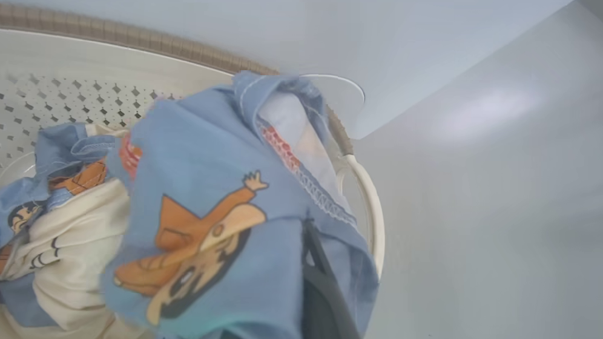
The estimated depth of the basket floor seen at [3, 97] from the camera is 19.6 cm.
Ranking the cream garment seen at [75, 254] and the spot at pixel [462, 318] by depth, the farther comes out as the spot at pixel [462, 318].
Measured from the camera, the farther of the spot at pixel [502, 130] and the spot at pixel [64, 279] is the spot at pixel [502, 130].
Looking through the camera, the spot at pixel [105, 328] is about 21.6 cm away.
